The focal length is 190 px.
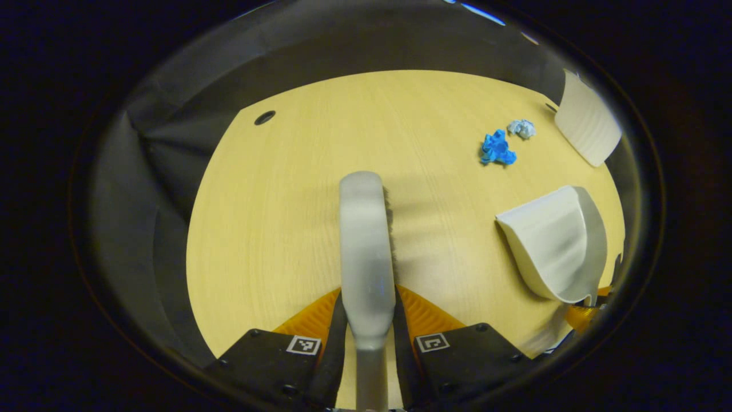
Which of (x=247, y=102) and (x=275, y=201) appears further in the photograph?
(x=247, y=102)

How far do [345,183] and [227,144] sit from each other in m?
0.394

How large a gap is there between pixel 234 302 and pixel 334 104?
1.442ft

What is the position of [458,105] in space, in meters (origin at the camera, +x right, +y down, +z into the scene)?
(0.188, -0.236, 0.279)

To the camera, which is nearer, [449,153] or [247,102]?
[449,153]

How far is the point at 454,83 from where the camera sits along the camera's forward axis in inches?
12.57

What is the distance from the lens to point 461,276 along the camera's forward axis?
0.166 meters

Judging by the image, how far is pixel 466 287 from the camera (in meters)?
0.159

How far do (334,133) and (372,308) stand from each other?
0.925 feet

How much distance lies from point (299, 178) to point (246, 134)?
0.248 metres

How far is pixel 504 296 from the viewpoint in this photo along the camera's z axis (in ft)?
0.471

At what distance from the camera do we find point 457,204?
0.201 meters

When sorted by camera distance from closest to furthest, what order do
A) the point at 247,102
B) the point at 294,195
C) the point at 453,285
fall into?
the point at 453,285 → the point at 294,195 → the point at 247,102

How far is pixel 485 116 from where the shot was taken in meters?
0.261

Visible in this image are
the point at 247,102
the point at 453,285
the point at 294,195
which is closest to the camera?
the point at 453,285

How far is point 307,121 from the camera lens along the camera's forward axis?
301 mm

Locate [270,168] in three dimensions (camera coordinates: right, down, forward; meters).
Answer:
(-0.157, -0.073, 0.262)

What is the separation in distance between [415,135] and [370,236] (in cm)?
20.5

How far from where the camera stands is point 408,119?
0.270m

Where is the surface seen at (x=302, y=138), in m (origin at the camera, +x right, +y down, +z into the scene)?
(-0.111, -0.136, 0.280)

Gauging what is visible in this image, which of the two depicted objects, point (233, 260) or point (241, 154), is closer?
point (233, 260)

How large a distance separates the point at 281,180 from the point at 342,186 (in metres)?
0.134

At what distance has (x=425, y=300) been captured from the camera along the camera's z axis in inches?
4.42
